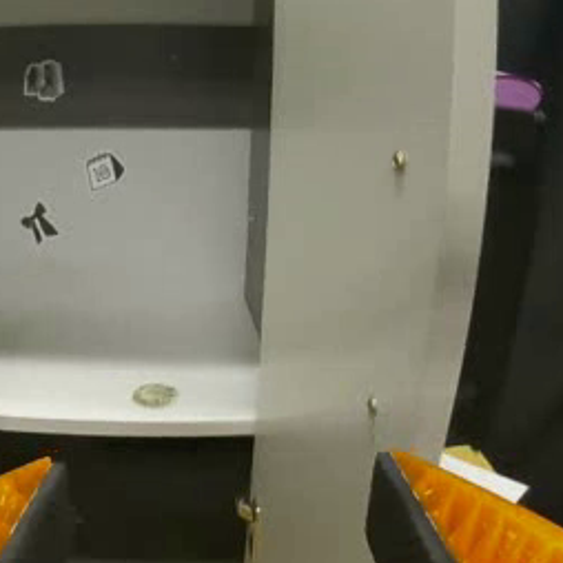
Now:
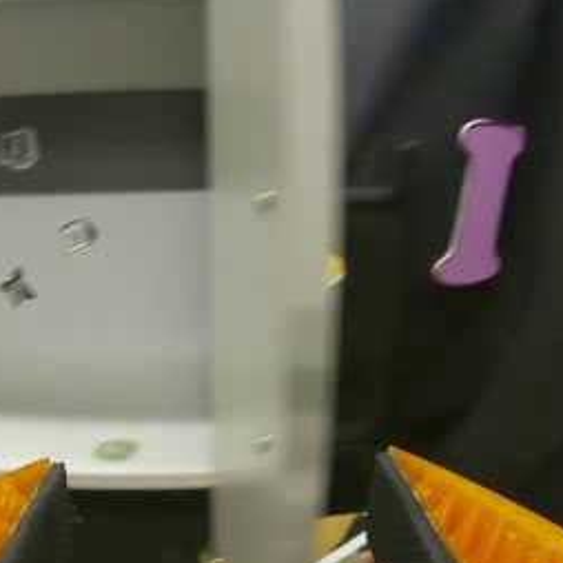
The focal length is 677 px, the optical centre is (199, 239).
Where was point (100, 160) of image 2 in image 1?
[130, 94]
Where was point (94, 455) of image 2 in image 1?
[129, 401]
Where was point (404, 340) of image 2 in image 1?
hidden
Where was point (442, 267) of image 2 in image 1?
hidden
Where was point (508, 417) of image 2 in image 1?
[507, 370]
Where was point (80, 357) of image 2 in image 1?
[102, 298]
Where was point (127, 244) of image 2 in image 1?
[156, 181]
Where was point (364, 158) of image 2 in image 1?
hidden
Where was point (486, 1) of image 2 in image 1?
out of view
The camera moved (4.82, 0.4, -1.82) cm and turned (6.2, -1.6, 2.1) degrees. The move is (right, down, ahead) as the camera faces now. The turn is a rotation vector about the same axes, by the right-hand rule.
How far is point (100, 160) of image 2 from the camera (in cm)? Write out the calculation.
Same point in image 1: (130, 94)
Lens distortion: too large to triangulate
Estimated depth ≈ 67.9 cm
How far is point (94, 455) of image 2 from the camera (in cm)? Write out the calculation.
Same point in image 1: (129, 401)
Lens distortion: too large to triangulate
Estimated depth ≈ 47.0 cm
